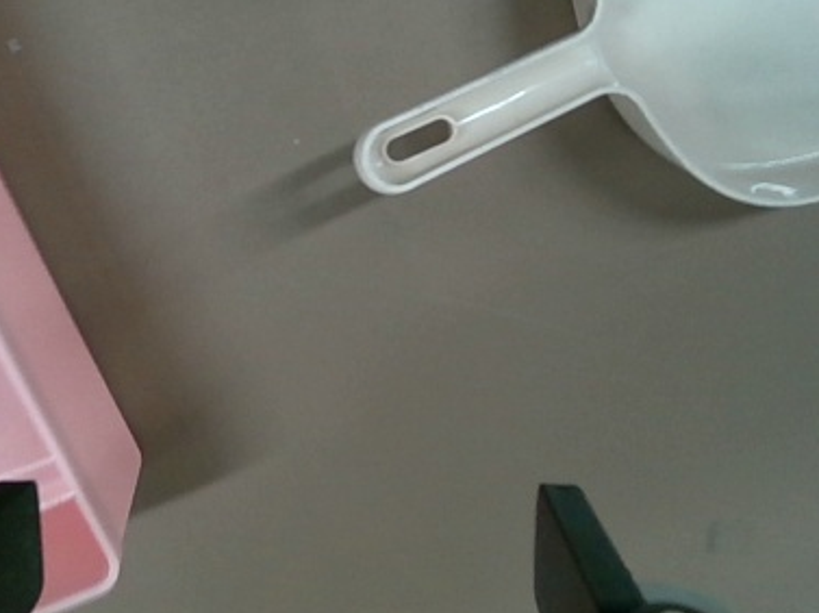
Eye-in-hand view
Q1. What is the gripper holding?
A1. Nothing

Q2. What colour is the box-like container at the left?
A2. Pink

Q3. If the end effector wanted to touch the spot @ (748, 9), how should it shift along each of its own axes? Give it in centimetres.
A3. In gripper coordinates, the offset from the fingertips to the spot @ (748, 9) is 21.7 centimeters to the right, 14.3 centimeters up and 27.6 centimeters forward.

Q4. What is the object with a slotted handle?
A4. It looks like a plastic scoop or ladle with a rounded bowl.

